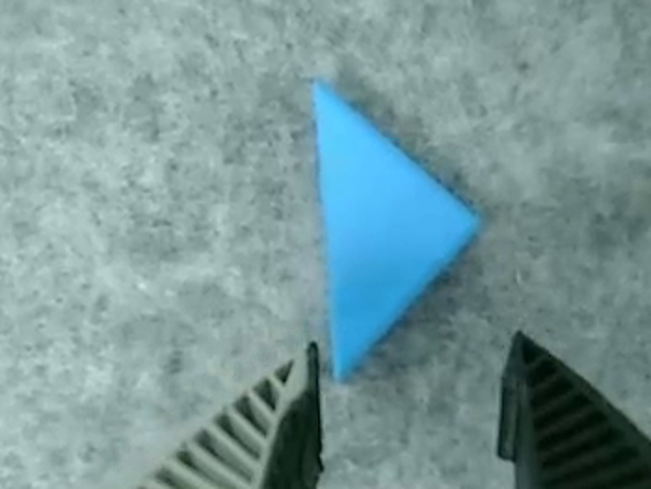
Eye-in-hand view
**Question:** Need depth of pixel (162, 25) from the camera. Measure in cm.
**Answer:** ~13.6 cm.

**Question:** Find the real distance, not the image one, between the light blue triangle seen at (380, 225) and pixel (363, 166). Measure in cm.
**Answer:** ~0.9 cm.

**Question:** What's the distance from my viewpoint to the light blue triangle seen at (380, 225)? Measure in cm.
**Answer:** ~12.6 cm.

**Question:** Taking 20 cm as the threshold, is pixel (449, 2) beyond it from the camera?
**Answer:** Nope.

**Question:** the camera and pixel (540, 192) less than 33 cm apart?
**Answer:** Yep.

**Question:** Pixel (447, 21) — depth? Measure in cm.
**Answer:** ~13.2 cm.

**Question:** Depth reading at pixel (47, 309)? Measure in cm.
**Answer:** ~13.8 cm.

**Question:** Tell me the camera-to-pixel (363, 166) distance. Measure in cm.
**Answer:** ~12.6 cm.

